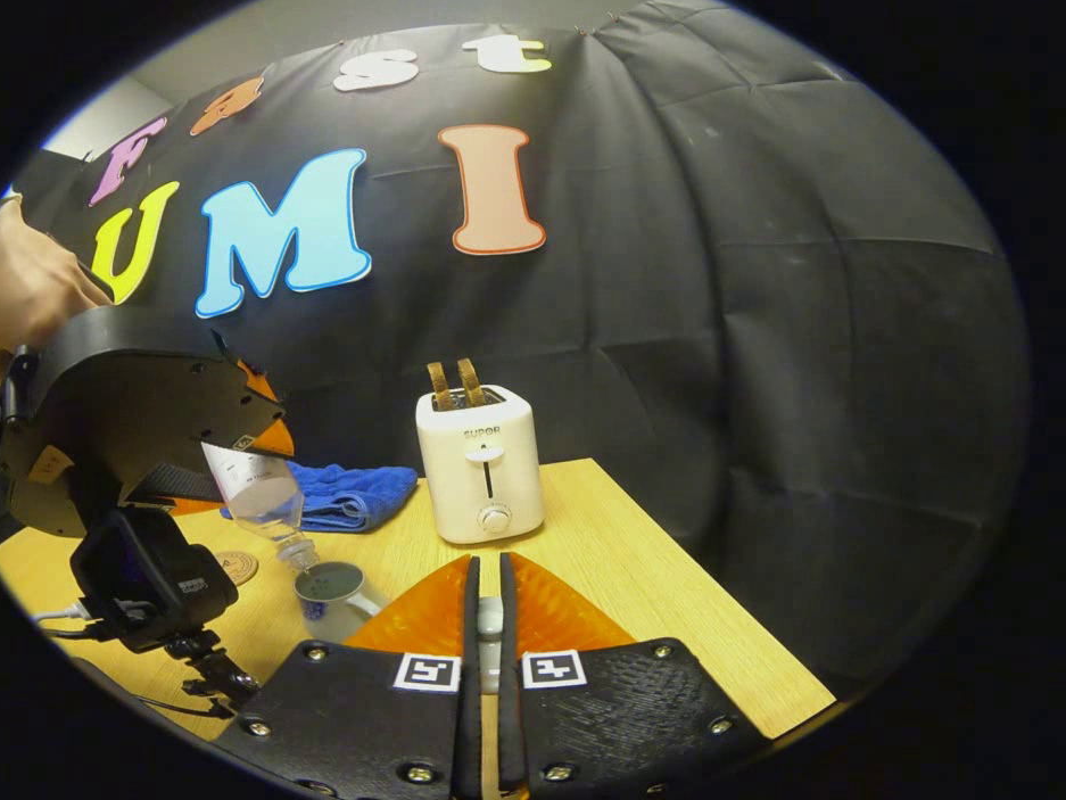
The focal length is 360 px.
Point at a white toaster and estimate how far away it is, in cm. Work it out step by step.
Location: (476, 439)
Opposite edges: (425, 472), (536, 453)
Size in pixels = sqrt((536 - 425)^2 + (472 - 453)^2) = 113 px
Physical size ≈ 11.5 cm
Depth = focal length * physical size / size in pixels = 360 * 11.5 / 113 = 36.6 cm
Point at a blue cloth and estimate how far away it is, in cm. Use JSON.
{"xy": [354, 496], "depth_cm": 42.0}
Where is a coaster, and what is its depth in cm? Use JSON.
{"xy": [238, 562], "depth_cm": 30.9}
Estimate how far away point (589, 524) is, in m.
0.382
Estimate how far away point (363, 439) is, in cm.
57.6
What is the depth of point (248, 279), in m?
0.492
